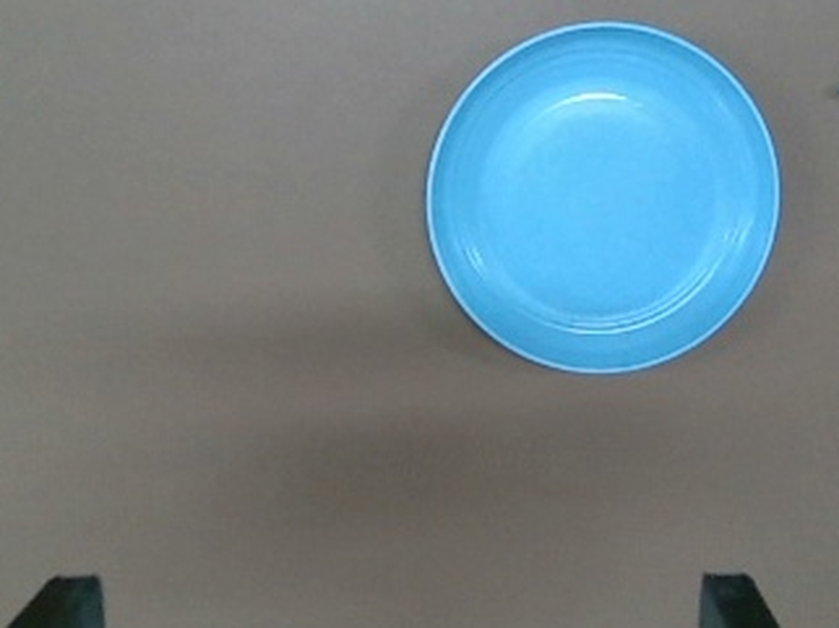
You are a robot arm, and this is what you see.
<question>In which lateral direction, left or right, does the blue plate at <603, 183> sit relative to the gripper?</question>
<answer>Right, no doubt.</answer>
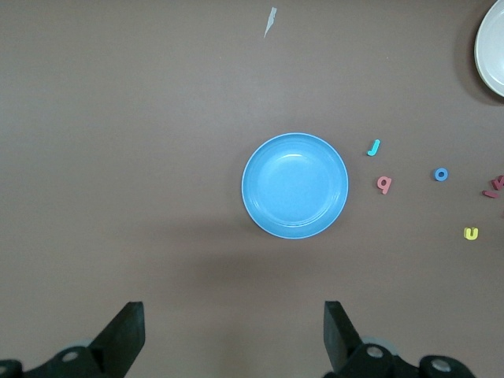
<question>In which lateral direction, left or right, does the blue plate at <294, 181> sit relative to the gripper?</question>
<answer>Right, no doubt.</answer>
